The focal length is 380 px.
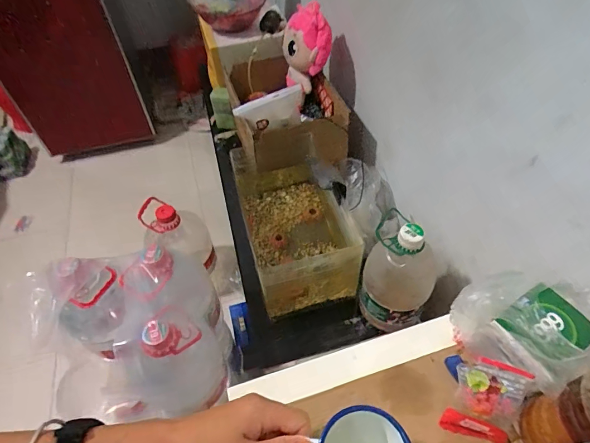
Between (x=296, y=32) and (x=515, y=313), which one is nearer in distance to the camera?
(x=515, y=313)

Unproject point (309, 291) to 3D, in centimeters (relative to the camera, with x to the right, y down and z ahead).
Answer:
(3.6, 17.5, 94.3)

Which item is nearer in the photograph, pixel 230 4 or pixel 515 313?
pixel 515 313

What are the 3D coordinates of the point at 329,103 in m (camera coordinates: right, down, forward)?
(0.106, -0.366, 1.171)

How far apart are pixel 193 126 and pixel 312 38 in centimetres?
105.1

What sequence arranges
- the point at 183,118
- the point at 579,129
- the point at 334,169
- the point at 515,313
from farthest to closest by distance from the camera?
1. the point at 183,118
2. the point at 334,169
3. the point at 579,129
4. the point at 515,313

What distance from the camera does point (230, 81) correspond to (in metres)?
1.370

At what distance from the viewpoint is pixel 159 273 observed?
0.738 meters

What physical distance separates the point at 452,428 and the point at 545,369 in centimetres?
11.6

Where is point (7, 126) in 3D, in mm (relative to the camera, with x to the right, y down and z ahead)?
(-1602, -527, 2105)

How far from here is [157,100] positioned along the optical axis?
1.951 meters

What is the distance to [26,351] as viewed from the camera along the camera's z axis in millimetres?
1524

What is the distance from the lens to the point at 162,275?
29.24 inches

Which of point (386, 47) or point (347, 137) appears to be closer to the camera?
point (347, 137)

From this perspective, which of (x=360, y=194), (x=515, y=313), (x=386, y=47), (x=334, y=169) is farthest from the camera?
(x=386, y=47)

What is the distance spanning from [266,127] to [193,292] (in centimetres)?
50.4

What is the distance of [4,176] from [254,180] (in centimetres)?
154.2

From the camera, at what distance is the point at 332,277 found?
925 mm

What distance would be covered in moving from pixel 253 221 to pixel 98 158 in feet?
4.276

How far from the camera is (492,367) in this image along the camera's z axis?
0.391 meters

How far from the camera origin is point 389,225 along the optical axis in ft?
3.337

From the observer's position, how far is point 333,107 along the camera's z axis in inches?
45.39

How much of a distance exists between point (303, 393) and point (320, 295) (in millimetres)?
507
